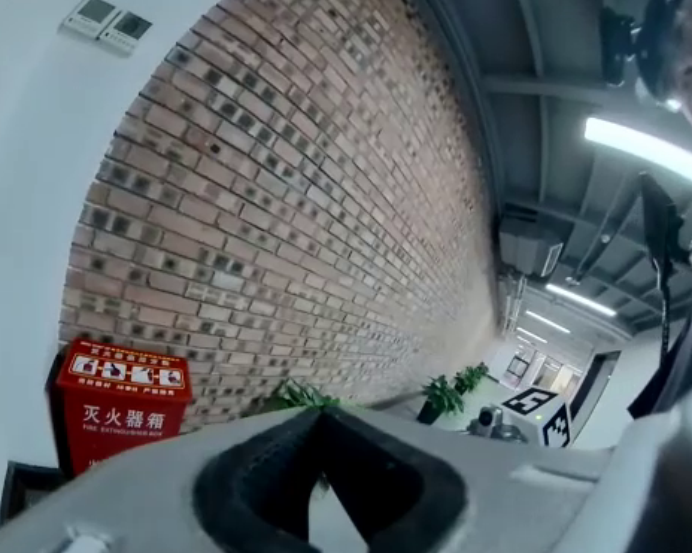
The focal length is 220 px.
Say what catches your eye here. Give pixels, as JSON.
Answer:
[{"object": "box", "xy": [118, 401]}]

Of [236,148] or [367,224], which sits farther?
[367,224]

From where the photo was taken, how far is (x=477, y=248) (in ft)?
8.93

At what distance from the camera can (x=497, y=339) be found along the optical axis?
5757 mm

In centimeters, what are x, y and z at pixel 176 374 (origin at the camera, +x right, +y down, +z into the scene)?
(-51.2, 29.3, 52.9)

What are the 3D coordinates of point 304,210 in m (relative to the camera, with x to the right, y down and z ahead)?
(-0.156, -0.257, 0.851)

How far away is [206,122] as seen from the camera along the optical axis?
0.51 meters

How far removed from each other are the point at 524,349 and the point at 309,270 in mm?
6938

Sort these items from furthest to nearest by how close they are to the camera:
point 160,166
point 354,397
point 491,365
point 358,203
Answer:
point 491,365 > point 354,397 > point 358,203 > point 160,166

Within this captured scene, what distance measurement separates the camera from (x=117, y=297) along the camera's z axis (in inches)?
18.18

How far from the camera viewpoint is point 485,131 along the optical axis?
1.74 m

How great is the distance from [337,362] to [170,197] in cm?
122.4

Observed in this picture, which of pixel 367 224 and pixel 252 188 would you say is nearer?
pixel 252 188

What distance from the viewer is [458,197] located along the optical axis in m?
1.81

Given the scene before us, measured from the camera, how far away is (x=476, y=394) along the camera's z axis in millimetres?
4264

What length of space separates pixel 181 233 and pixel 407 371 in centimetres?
252.6

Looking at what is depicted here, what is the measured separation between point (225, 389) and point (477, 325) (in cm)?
531.2

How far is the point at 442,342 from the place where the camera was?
2974mm
